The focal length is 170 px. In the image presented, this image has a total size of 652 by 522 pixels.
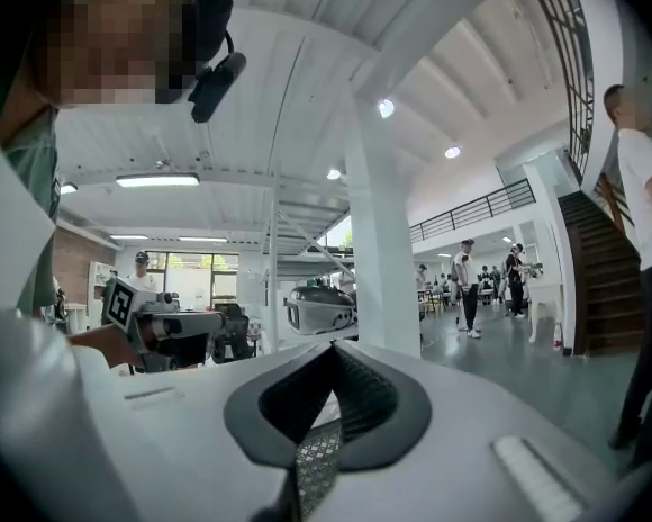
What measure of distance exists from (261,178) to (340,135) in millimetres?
1222

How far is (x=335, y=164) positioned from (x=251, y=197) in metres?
1.447

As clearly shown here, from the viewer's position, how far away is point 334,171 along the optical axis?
2047 millimetres

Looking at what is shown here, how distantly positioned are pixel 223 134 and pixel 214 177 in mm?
720

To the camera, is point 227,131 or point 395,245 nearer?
point 395,245

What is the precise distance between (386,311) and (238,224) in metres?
3.400

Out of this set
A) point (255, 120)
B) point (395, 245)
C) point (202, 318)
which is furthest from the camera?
point (255, 120)

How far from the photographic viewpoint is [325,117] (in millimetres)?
1395

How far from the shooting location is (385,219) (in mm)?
1003

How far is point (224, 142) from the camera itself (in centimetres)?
157.6

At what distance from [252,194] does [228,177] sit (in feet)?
1.524

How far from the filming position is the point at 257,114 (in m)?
1.321

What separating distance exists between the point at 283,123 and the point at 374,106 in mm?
910

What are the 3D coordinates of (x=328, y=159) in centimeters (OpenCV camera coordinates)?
(2.3, -124.7, 190.6)

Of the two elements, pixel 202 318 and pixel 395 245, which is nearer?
pixel 202 318

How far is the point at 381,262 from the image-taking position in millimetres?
891

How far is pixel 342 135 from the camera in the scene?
1587 mm

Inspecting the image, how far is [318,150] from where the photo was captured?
1785 millimetres

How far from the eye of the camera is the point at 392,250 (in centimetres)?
94.5

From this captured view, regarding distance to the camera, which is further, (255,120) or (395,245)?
(255,120)

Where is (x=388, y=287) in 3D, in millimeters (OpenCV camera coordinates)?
(327, 140, 854)

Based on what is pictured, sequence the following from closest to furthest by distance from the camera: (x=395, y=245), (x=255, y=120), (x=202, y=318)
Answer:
1. (x=202, y=318)
2. (x=395, y=245)
3. (x=255, y=120)

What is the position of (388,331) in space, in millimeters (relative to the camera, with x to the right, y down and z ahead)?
(307, 351, 778)
